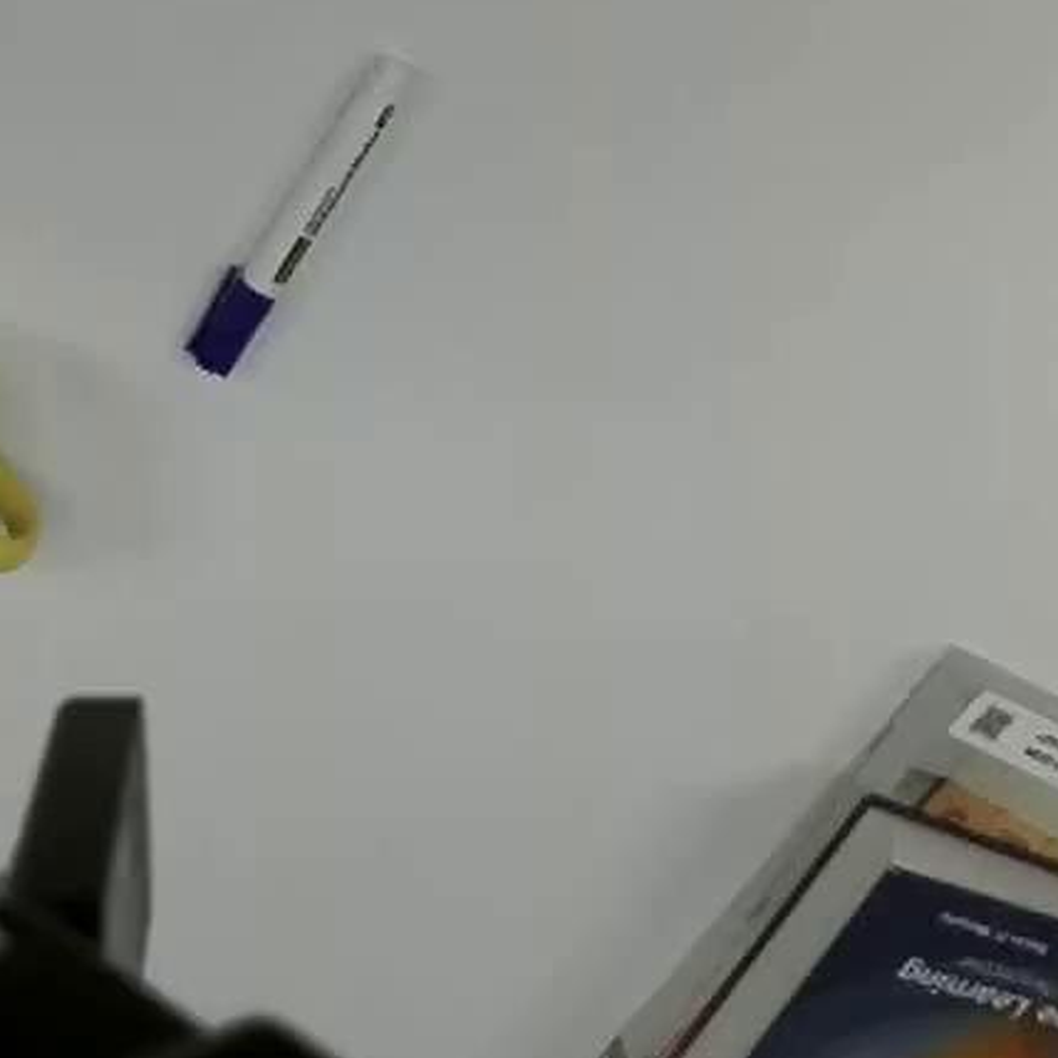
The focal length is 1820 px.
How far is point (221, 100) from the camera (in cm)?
63.5
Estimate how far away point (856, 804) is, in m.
0.807
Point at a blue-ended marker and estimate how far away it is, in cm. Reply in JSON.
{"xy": [256, 283], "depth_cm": 65.9}
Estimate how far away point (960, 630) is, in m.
0.778
